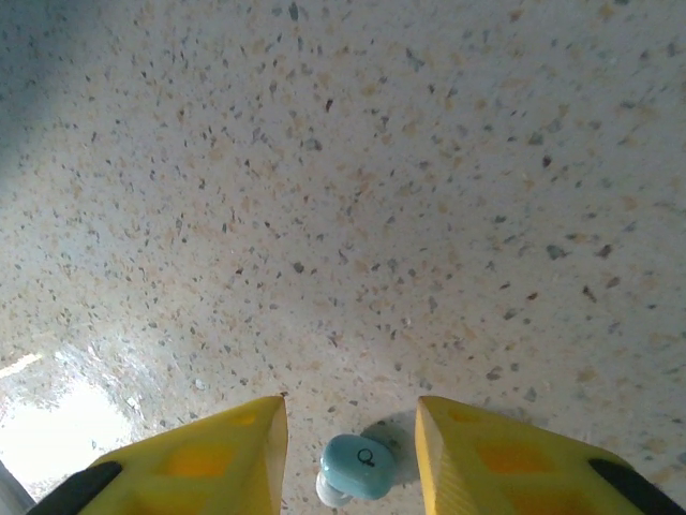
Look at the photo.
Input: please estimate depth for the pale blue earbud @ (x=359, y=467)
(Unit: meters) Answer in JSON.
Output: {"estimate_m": 0.114}
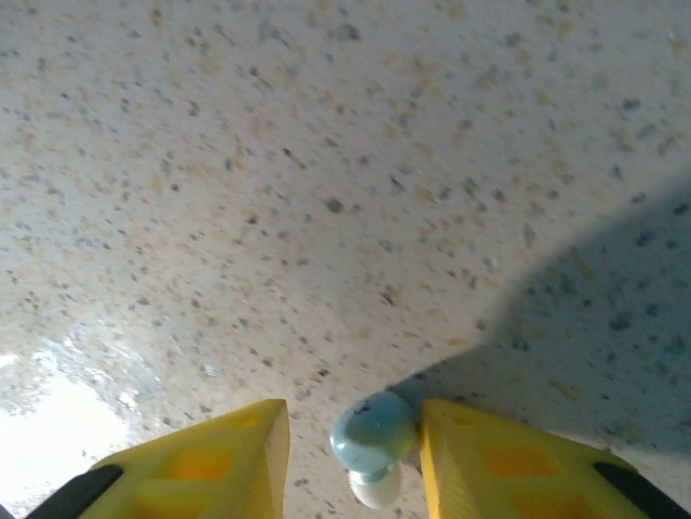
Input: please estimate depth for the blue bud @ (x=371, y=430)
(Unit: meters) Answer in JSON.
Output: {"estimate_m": 0.092}
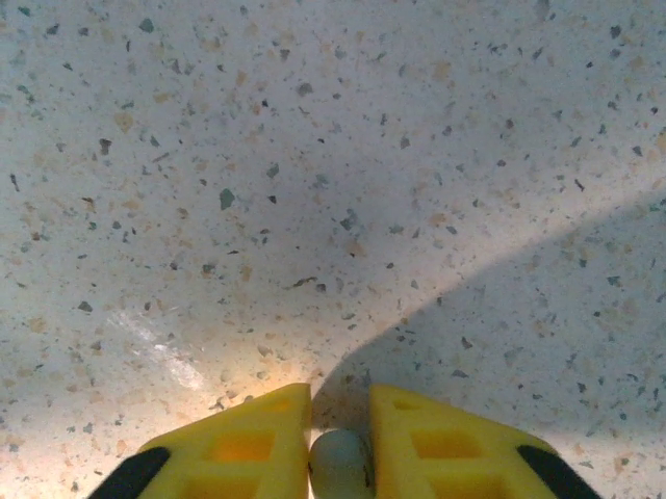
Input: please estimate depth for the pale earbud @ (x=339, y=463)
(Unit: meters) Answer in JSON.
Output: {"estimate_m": 0.084}
